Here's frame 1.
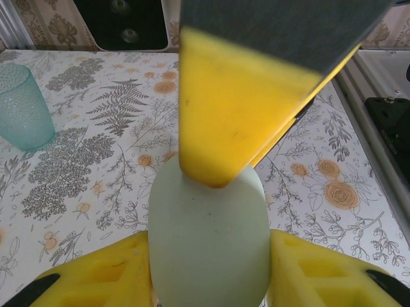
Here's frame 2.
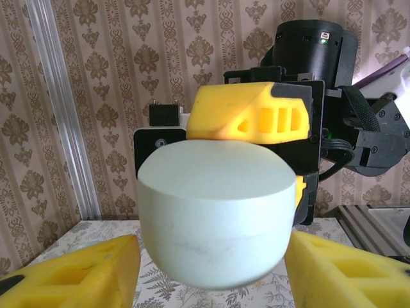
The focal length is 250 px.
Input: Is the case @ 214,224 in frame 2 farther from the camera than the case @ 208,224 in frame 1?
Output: No
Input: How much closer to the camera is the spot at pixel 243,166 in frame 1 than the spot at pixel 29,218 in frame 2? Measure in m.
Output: 0.522 m
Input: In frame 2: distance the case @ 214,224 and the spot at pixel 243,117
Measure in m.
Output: 0.046 m
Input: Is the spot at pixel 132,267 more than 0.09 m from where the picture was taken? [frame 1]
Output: No
